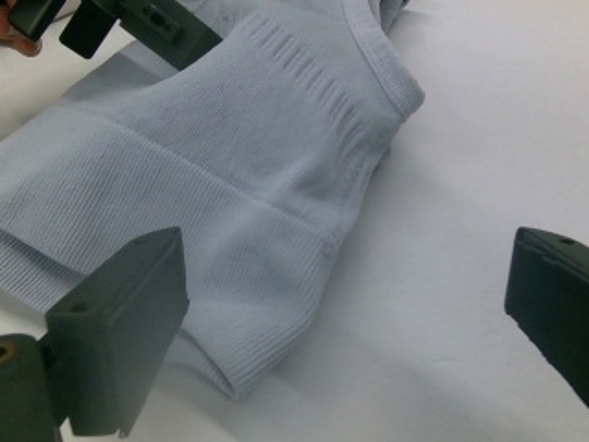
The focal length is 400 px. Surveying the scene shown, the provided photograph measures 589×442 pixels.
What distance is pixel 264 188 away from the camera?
0.511 ft

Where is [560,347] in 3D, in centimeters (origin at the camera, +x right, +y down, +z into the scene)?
(5.3, 2.5, 7.7)

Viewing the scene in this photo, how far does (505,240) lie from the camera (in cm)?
16.4

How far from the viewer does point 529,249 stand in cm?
8.4

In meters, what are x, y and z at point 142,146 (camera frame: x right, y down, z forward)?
(-0.057, -0.028, 0.152)

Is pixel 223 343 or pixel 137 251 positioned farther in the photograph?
pixel 223 343

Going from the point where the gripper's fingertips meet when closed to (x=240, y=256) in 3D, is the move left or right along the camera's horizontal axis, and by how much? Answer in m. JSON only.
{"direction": "left", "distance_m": 0.033}

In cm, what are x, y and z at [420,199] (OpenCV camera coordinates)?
(5.9, -1.0, 18.4)

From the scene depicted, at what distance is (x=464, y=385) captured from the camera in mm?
131

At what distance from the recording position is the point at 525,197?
178 millimetres

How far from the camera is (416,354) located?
13.9 centimetres

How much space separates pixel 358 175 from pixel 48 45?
310 mm

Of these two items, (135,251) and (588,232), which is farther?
(588,232)

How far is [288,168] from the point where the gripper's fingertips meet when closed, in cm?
5.5

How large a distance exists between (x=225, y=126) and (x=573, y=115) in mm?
187

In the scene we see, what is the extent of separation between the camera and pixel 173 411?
138 millimetres

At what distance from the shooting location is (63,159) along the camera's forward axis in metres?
0.152

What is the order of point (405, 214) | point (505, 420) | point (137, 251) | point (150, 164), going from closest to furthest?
point (137, 251), point (505, 420), point (150, 164), point (405, 214)

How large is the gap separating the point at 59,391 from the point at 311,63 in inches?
5.60

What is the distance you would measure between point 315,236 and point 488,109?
14.1cm

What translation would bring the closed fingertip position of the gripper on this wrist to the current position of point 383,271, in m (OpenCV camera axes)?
(0.023, 0.014, 0.050)

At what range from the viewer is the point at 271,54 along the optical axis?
0.534 ft

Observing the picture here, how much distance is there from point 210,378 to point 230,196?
0.066 m

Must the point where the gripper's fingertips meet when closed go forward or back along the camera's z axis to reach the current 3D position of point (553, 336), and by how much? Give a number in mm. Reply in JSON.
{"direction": "back", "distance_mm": 34}

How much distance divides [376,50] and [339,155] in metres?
0.047

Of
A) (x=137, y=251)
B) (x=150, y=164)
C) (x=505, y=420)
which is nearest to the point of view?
(x=137, y=251)
